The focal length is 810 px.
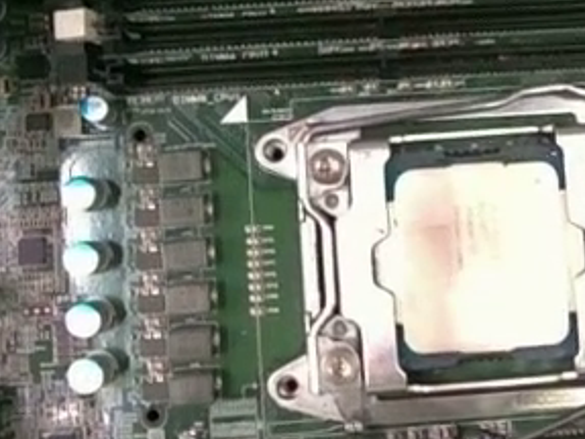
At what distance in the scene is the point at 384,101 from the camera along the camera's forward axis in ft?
0.647

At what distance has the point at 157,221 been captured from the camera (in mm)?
201

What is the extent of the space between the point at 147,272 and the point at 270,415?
0.045 m

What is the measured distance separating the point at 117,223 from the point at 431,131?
0.079 metres

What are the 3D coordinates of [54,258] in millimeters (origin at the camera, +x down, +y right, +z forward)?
(9, -57, 205)

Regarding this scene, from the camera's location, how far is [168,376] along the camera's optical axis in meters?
0.200

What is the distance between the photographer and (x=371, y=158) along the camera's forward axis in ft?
0.627

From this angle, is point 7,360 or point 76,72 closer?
point 76,72

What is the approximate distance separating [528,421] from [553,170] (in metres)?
0.061

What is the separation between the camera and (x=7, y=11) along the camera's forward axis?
8.14 inches

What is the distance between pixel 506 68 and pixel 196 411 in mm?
112

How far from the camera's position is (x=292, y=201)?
7.85 inches

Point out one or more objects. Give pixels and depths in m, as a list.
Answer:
- socket (469, 262): 0.187 m

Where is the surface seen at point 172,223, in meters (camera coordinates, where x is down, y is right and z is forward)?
(0.001, -0.028, 0.196)

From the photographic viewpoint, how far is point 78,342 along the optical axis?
203 millimetres

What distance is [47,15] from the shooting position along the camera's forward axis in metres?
0.205
